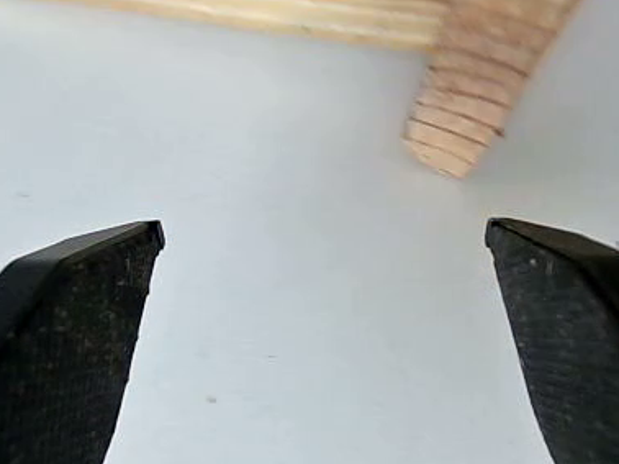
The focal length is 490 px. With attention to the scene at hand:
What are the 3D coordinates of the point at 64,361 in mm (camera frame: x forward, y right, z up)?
(67, -33, -17)

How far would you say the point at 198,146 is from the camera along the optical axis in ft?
0.554

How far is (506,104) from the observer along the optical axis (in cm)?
13.3

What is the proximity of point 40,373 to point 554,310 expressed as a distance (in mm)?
71

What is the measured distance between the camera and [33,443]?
61mm

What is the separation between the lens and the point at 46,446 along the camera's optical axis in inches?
2.49

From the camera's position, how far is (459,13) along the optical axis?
0.396 ft

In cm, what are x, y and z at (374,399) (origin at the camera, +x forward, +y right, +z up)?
(12.7, 1.6, -4.2)

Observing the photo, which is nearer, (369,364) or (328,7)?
(369,364)

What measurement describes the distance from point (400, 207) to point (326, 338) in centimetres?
4.8

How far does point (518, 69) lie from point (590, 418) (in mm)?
89

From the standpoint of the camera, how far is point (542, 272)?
78mm

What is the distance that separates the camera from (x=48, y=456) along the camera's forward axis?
64 millimetres

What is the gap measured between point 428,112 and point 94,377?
0.115 metres

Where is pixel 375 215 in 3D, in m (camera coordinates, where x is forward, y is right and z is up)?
(0.154, 0.021, 0.005)

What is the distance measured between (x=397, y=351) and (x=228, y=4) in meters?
0.142

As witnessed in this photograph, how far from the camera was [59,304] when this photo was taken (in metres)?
0.066

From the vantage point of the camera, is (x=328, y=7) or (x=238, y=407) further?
(x=328, y=7)

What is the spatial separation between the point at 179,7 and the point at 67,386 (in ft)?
0.552

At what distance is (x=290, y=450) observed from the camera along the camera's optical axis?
12.2cm
